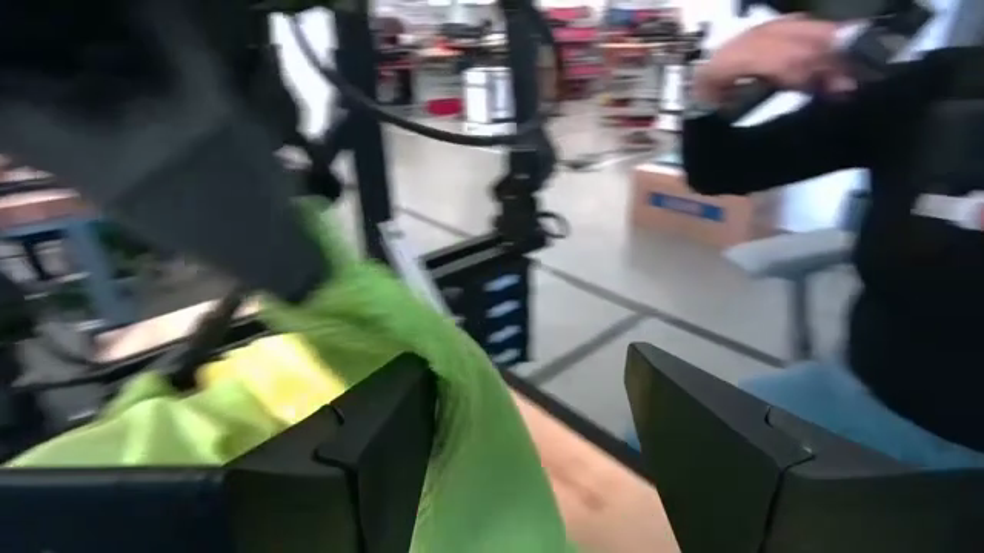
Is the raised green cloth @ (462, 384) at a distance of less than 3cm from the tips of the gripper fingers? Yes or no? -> Yes.
